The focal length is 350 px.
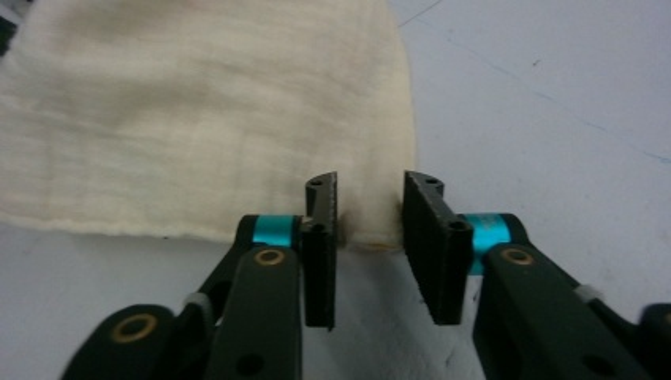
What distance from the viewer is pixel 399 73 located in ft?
0.423

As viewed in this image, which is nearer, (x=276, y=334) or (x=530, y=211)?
(x=276, y=334)

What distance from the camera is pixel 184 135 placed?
0.372 ft

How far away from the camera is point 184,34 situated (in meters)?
0.133

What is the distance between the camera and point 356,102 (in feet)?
0.384

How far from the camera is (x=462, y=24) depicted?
151 mm

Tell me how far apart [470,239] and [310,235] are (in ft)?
0.103

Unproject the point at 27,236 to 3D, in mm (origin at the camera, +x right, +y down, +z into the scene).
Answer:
(-98, 15, 109)

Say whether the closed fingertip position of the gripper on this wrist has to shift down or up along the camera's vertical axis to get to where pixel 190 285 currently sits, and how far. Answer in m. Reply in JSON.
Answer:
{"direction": "down", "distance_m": 0.023}

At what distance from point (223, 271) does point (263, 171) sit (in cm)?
4.2

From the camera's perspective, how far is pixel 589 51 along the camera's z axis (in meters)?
0.137

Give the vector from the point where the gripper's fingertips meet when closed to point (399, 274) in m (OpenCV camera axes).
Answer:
(0.010, 0.019, -0.010)

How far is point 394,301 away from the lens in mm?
99

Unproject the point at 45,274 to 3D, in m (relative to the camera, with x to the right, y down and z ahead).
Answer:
(-0.095, 0.028, 0.112)

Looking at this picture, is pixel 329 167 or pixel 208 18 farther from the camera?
pixel 208 18

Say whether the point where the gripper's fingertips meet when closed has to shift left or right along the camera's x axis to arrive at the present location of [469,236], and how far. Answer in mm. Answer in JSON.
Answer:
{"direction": "right", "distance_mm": 17}

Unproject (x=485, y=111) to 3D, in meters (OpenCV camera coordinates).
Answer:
(0.056, -0.029, 0.128)

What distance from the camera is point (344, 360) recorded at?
0.093 m

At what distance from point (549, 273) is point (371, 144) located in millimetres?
61

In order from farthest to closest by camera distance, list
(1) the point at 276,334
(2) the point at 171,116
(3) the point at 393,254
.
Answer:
(2) the point at 171,116
(3) the point at 393,254
(1) the point at 276,334

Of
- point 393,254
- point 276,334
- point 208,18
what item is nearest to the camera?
point 276,334

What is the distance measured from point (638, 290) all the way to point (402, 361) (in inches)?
2.68

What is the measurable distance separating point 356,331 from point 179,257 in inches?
2.30

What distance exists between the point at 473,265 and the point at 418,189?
2.2 centimetres

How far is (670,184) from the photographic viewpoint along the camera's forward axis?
0.354 ft

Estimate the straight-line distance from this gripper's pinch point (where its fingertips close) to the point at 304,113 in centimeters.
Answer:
3.7

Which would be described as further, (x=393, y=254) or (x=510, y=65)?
(x=510, y=65)
